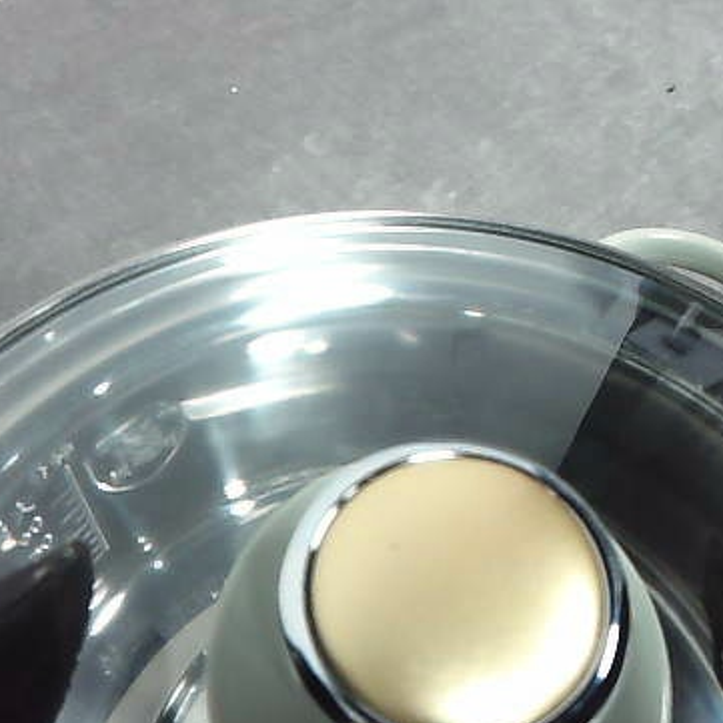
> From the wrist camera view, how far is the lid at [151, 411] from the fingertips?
approx 0.101 m
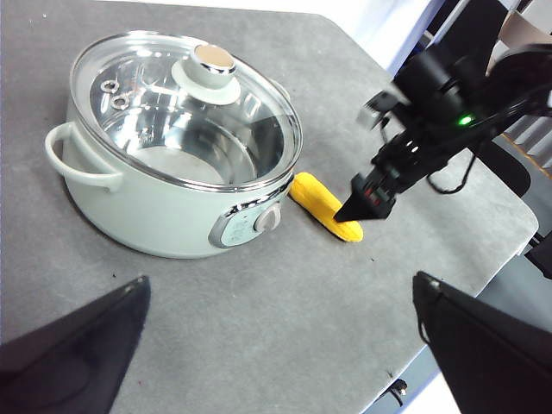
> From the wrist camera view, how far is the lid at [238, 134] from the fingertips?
approx 0.407 m
